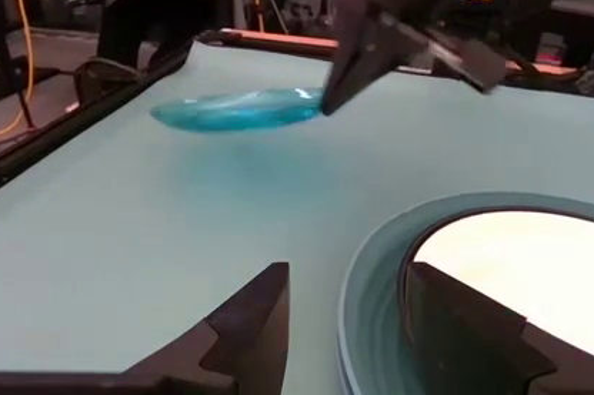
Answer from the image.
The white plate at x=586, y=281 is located 23.3 cm from the end effector's fingertips.
